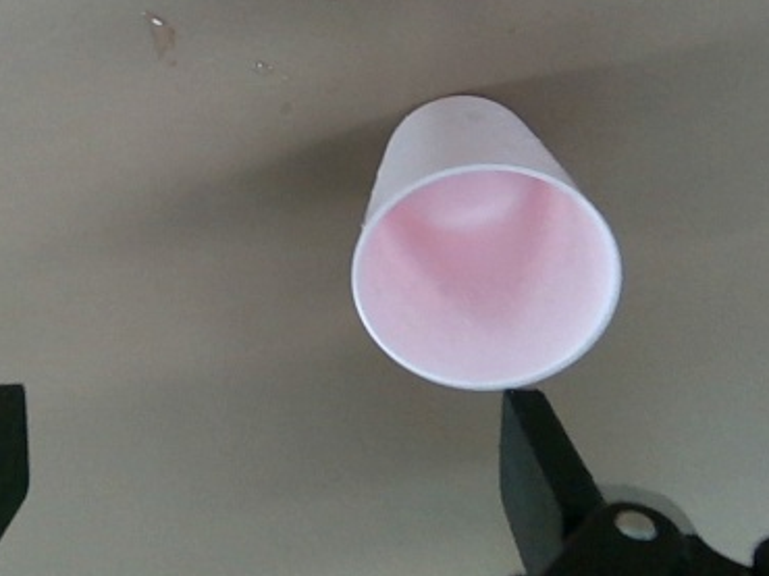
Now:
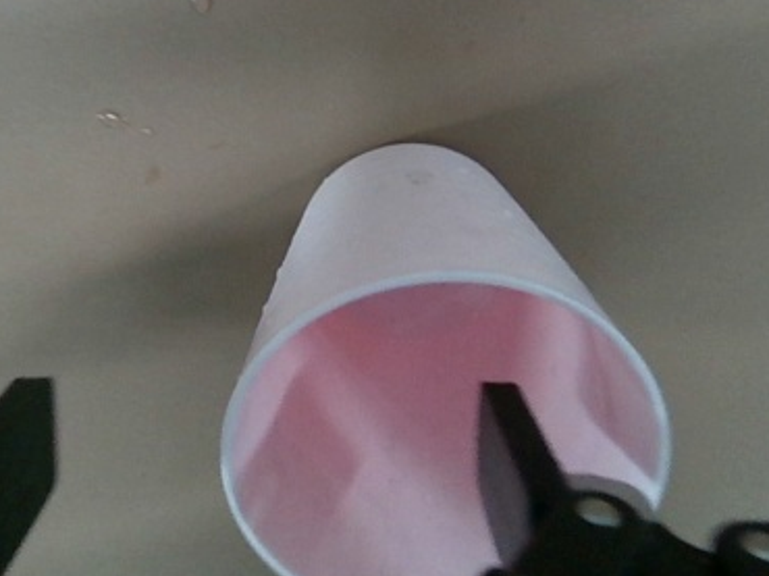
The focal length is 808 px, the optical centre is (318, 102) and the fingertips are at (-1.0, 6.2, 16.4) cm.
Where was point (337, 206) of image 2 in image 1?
[416, 131]
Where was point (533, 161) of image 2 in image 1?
[553, 113]
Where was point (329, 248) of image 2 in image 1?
[412, 154]
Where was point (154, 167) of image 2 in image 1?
[287, 103]
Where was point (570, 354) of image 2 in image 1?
[559, 221]
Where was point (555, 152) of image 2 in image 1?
[570, 109]
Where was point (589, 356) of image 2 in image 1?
[571, 223]
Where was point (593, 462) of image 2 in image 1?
[565, 290]
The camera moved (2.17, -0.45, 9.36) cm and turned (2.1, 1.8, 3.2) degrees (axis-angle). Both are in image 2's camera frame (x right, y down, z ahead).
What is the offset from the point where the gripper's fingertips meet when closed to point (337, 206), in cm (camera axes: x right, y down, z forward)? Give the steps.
Same point in image 1: (416, 131)
Lens distortion: small
Without the rotation = (416, 131) rotated by (-2.1, -1.8, -3.2) degrees = (393, 156)
Shift in x = 393 - 337 = 56 px
Pixels from centre = 393 - 318 = 75 px
Depth = (focal length * move right - pixels from centre * move ahead) / shift = (808 * 2.17 - 75 * 9.36) / 56 = (1753.36 - 702) / 56 = 1051.36 / 56 = 18.8 cm
Right of the camera = (x - centre x) * depth / focal length = (337 - 318) * 18.8 / 808 = 0.4 cm
Down from the camera = (y - centre y) * depth / focal length = (206 - 102) * 18.8 / 808 = 2.4 cm
Offset = (right, down, depth) - fingertips = (0.4, 2.4, 18.8) - (-1.0, 6.2, 16.4) = (1.4, -3.8, 2.4) cm
Between the fingers? no
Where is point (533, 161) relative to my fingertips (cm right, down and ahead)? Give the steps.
Same point in image 1: (553, 113)
Lens distortion: small
Without the rotation = (553, 113) rotated by (-2.1, -1.8, -3.2) degrees = (527, 130)
Shift in y = 130 - 161 = -31 px
Pixels from centre = 130 - 102 = 28 px
Depth = (focal length * move down - pixels from centre * move ahead) / shift = (808 * (-0.45) - 28 * 9.36) / (-31) = (-363.6 - 262.08) / (-31) = -625.68 / (-31) = 20.2 cm
Right of the camera = (x - centre x) * depth / focal length = (533 - 318) * 20.2 / 808 = 5.4 cm
Down from the camera = (y - centre y) * depth / focal length = (161 - 102) * 20.2 / 808 = 1.5 cm
Offset = (right, down, depth) - fingertips = (5.4, 1.5, 20.2) - (-1.0, 6.2, 16.4) = (6.4, -4.7, 3.8) cm
Between the fingers? no
